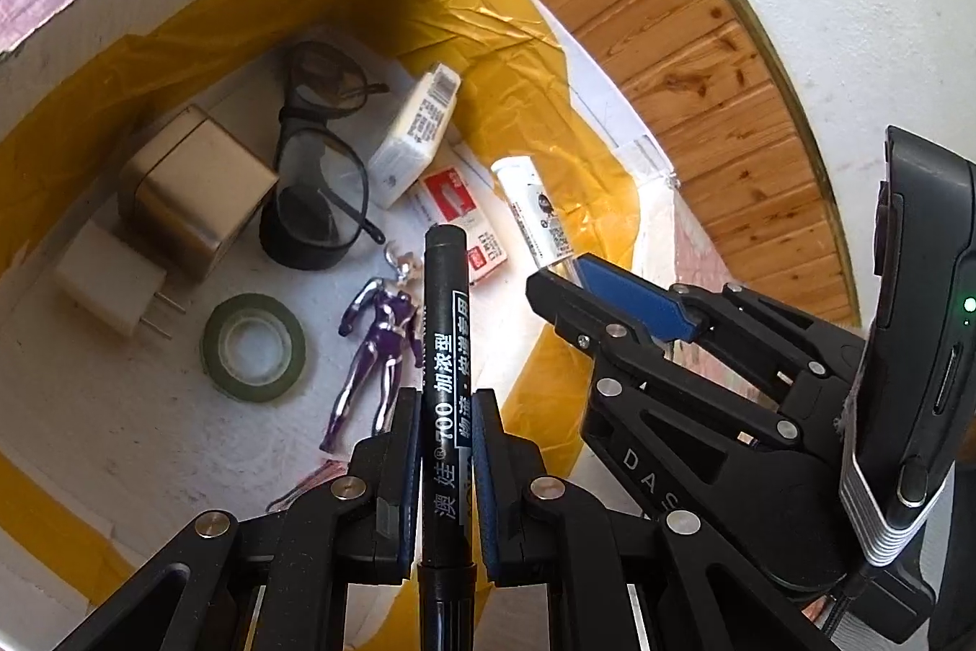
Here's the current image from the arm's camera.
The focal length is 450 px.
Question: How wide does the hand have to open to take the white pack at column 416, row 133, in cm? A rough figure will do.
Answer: 3 cm

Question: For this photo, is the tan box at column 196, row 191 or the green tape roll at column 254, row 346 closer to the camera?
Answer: The tan box

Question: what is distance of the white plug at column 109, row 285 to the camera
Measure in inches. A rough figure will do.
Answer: 5 in

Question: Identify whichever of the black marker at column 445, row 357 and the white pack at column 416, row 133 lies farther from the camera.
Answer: The white pack

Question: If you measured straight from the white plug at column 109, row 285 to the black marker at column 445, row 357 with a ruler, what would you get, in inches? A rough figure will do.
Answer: 5 in

